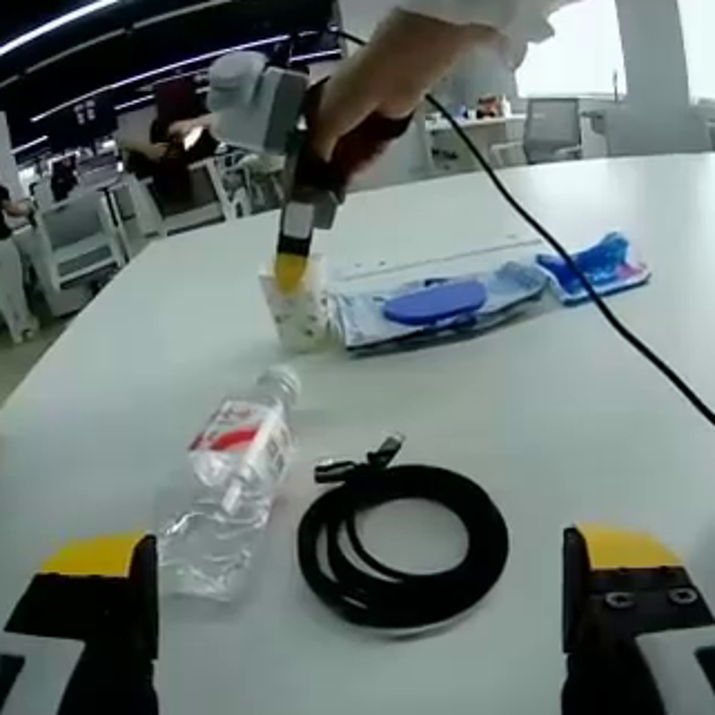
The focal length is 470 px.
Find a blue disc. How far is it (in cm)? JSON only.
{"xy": [442, 301], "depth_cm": 46.3}
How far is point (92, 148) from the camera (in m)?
3.022
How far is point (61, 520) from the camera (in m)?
0.277
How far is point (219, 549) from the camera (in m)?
0.233
